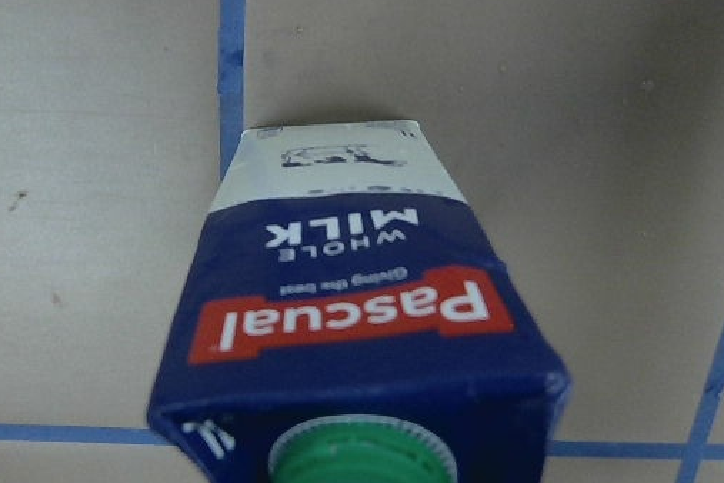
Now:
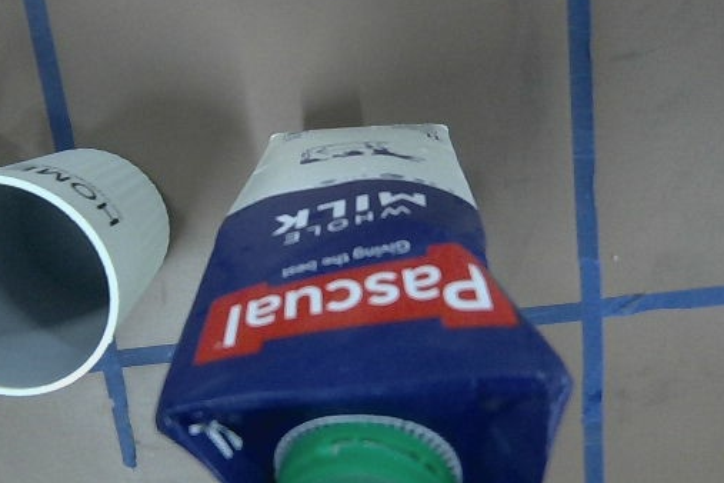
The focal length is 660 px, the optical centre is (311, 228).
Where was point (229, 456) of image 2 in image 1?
moved
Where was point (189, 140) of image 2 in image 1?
out of view
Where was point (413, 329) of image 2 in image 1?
moved
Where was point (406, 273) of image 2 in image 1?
moved
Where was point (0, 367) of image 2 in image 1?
out of view
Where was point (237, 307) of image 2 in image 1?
moved
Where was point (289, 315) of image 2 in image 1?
moved
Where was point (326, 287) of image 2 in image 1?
moved
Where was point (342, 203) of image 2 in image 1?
moved
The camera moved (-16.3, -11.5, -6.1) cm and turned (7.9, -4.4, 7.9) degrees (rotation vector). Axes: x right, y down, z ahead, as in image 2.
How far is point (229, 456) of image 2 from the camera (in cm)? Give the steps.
Same point in image 1: it moved, so can't triangulate
Depth: about 11.7 cm
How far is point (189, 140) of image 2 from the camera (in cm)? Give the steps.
Same point in image 1: out of view, so can't triangulate
Depth: about 31.3 cm
